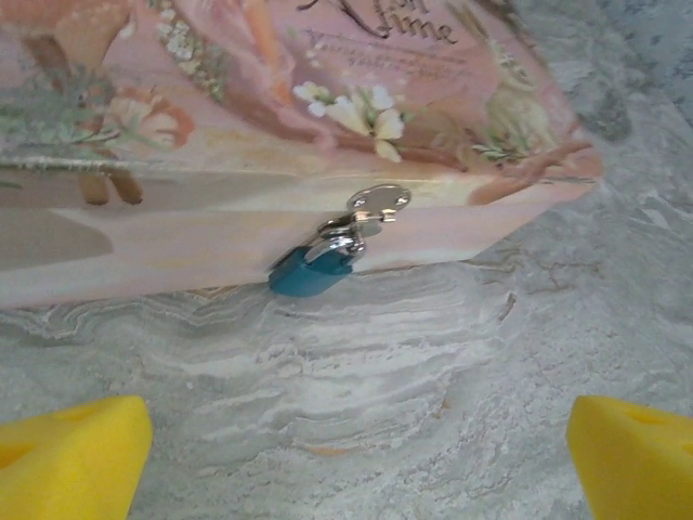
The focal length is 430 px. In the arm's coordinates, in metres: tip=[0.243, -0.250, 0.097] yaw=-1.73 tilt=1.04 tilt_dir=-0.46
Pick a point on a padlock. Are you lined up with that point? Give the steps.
Padlock: pixel (314, 269)
Going straight down, the gripper lands at: (259, 454)
Gap right in the image ~ 0.004 m
Gap up in the image ~ 0.059 m
Image right, in the arm's axes = (cos(yaw), sin(yaw)) = (cos(-1.73), sin(-1.73)) = (-0.159, -0.987)
Image up, in the arm's axes = (-sin(yaw), cos(yaw)) = (0.987, -0.159)
Move = gap right * image right + gap up * image up = 0.004 * (-0.159, -0.987) + 0.059 * (0.987, -0.159) = (0.058, -0.013) m
New position = tip + move = (0.243, -0.250) + (0.058, -0.013) = (0.301, -0.263) m
Length of the move = sqrt(0.058**2 + (-0.013)**2) = 0.059 m
Lined up (within 0.02 m)? 0.059 >= 0.02, so no
